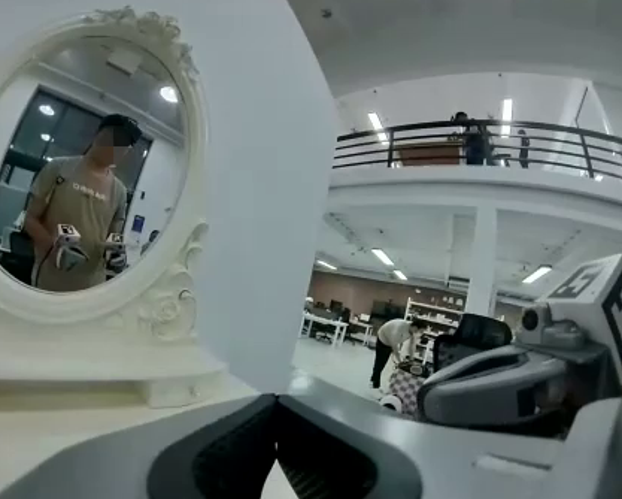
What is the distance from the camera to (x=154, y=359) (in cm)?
36.7

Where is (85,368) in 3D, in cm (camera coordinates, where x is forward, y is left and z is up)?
(22.9, 37.5, -18.8)

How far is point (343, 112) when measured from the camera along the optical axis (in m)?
4.50

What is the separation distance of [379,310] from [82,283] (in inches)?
190.83

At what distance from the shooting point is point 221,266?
0.61 m

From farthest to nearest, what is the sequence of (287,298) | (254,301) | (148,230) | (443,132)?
1. (443,132)
2. (287,298)
3. (254,301)
4. (148,230)

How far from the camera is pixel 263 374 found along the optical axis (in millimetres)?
798

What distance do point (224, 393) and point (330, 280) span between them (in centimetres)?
427.7

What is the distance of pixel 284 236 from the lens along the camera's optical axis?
85.4 centimetres

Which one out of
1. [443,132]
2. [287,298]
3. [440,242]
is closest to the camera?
[287,298]

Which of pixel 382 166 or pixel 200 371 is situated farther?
pixel 382 166

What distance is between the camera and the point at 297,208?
0.92 metres

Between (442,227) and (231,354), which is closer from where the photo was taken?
(231,354)

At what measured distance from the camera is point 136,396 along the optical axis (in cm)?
32.4

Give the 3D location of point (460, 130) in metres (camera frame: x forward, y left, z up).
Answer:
(2.605, -1.936, 1.565)

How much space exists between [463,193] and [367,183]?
3.731 ft

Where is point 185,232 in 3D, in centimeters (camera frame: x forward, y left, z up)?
(49.5, 30.0, 4.9)

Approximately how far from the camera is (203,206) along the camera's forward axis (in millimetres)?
536

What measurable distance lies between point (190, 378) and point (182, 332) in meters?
0.16

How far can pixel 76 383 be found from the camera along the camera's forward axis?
26.3cm

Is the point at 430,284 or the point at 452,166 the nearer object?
the point at 452,166

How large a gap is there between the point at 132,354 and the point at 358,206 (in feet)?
9.87

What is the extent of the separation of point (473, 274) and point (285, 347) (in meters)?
2.17
